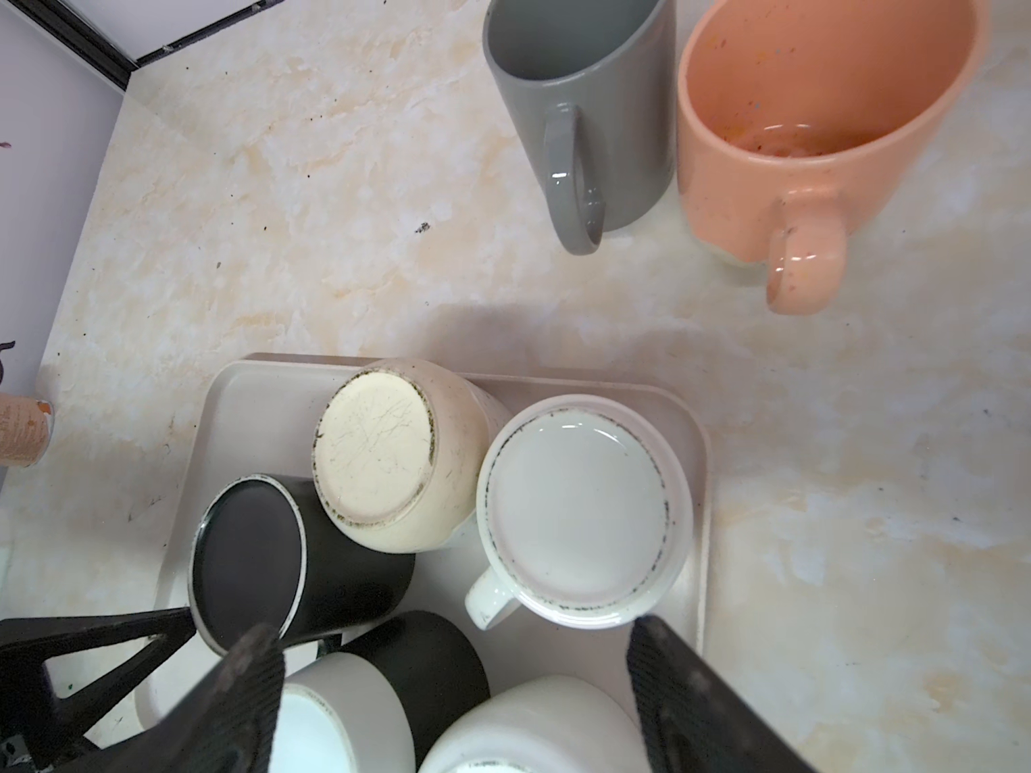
Operator: Suppose a robot must pull the orange mug @ x=817, y=88, not push it, so it ends up further off-centre in the image. Which side of the orange mug @ x=817, y=88 should the gripper hold, right or left?
Robot: right
Operator: In pixel coordinates, is x of the white mug @ x=583, y=485 minus x of the orange mug @ x=817, y=88 negative or positive?
Robot: negative
